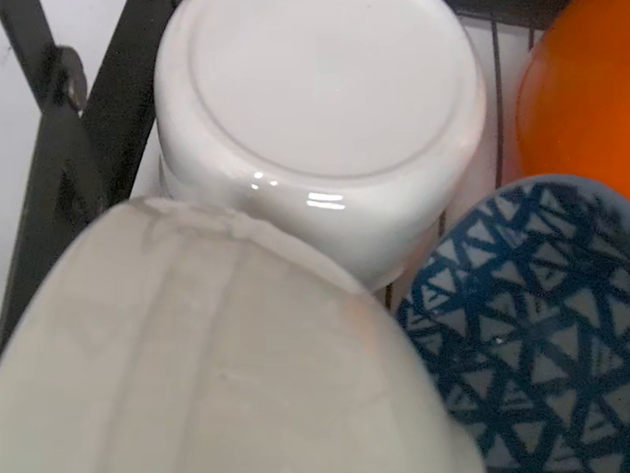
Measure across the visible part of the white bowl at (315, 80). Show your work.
Real size ≈ 9.6 cm
Edge pixels: (167, 26), (466, 165)
Size in pixels = √((466 − 167)² + (165 − 26)²) = 330 px
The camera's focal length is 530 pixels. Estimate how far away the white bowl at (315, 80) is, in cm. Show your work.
Depth = focal length × real size ÷ size in pixels = 530 × 9.6 ÷ 330 = 15.4 cm
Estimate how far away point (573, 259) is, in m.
0.138
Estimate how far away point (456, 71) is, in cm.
15.7
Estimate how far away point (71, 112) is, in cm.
11.7
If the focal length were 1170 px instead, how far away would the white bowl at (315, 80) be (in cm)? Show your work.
Depth = focal length × real size ÷ size in pixels = 1170 × 9.6 ÷ 330 = 34.0 cm
